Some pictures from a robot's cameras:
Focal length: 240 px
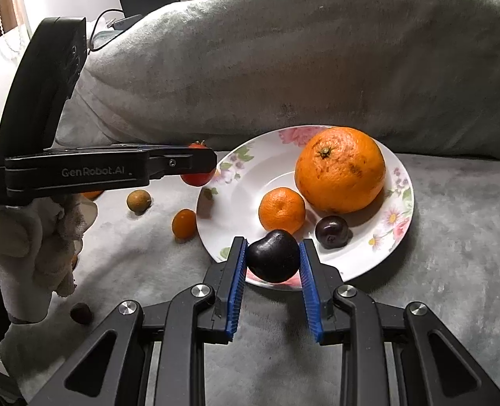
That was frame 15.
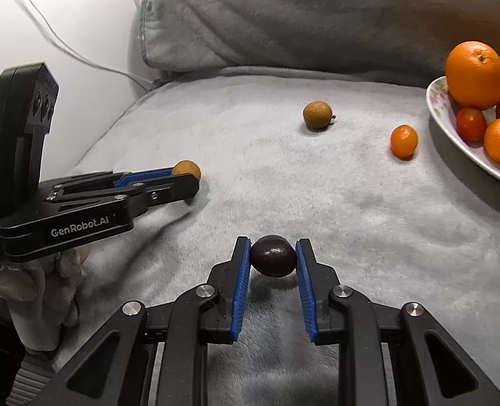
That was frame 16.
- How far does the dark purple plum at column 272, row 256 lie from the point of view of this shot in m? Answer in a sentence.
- The depth is 0.112 meters.
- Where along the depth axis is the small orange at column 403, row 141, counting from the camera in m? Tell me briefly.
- Maybe 0.153 meters.
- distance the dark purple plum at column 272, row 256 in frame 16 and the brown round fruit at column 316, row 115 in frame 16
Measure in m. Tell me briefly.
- Close to 0.142 meters.
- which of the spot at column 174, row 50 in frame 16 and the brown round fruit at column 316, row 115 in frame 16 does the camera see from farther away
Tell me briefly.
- Farther: the spot at column 174, row 50 in frame 16
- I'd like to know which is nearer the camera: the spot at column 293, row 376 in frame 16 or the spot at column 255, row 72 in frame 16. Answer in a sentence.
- The spot at column 293, row 376 in frame 16 is the nearer one.
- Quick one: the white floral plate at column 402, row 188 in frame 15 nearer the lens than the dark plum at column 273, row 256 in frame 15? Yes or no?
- No
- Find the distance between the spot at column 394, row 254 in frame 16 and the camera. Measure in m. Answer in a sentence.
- It's roughly 0.120 meters from the lens.
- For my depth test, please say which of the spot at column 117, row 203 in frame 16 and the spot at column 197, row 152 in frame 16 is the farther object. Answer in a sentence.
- I think the spot at column 197, row 152 in frame 16.
